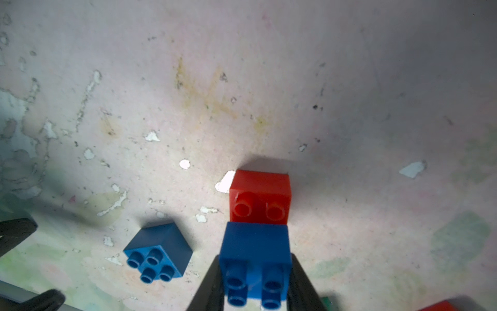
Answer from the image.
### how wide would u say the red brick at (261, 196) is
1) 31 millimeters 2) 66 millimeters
1

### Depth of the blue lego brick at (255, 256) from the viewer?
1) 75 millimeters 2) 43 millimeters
1

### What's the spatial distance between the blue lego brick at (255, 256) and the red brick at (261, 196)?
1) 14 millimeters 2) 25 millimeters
2

